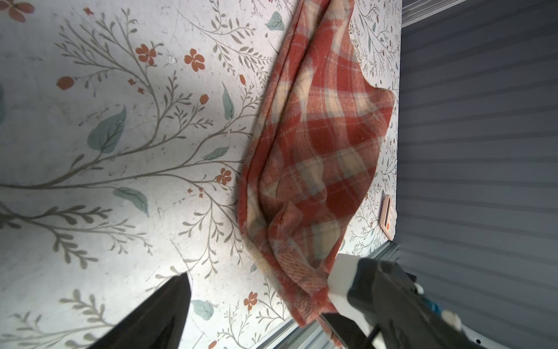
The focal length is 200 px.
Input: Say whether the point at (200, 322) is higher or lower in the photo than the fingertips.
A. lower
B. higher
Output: A
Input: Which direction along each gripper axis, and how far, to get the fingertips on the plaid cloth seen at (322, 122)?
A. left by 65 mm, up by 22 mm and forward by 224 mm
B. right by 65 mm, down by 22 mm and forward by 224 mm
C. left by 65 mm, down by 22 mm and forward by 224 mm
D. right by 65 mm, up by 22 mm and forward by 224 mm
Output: D
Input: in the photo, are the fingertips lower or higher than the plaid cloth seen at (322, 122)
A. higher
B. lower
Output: B
